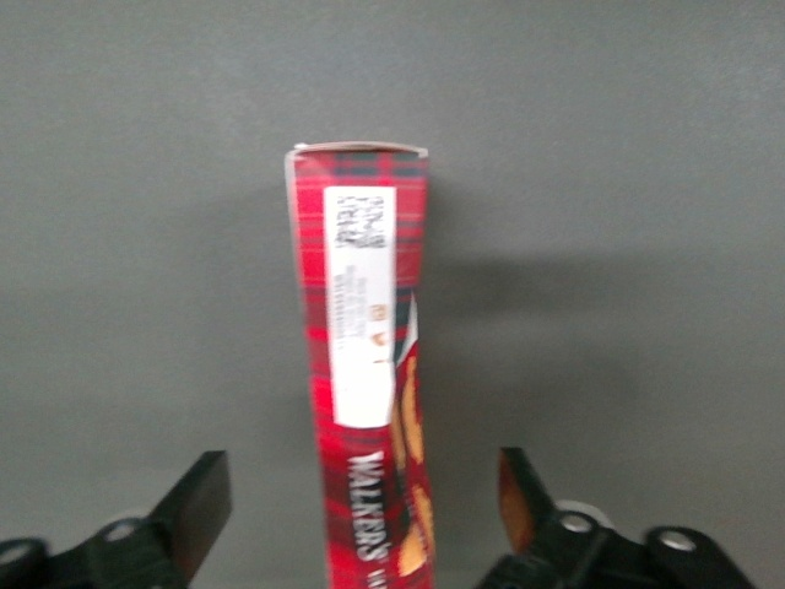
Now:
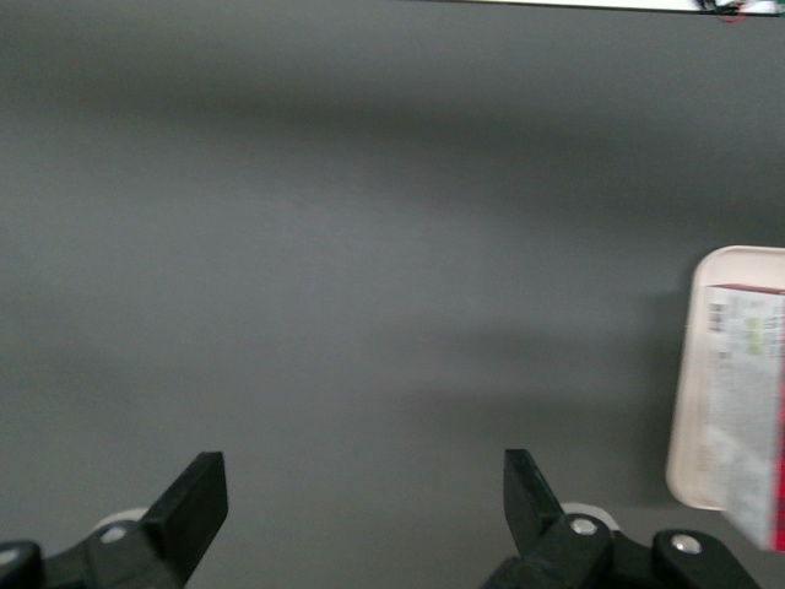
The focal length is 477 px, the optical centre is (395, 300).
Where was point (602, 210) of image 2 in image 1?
out of view
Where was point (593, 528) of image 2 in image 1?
on the gripper
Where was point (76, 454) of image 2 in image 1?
out of view
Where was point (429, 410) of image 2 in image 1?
[587, 289]
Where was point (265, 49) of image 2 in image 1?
out of view
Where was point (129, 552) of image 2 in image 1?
on the gripper
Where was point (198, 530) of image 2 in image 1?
on the gripper
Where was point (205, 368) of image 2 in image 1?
[106, 266]
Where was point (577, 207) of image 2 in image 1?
out of view
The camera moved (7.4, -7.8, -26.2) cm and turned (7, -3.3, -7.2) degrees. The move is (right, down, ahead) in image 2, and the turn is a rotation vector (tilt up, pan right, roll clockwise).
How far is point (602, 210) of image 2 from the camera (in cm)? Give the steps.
Same point in image 1: out of view, so can't triangulate
Estimated depth ~ 46.7 cm
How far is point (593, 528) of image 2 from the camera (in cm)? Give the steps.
Same point in image 1: it moves with the camera, so can't triangulate
Estimated depth ~ 10.1 cm
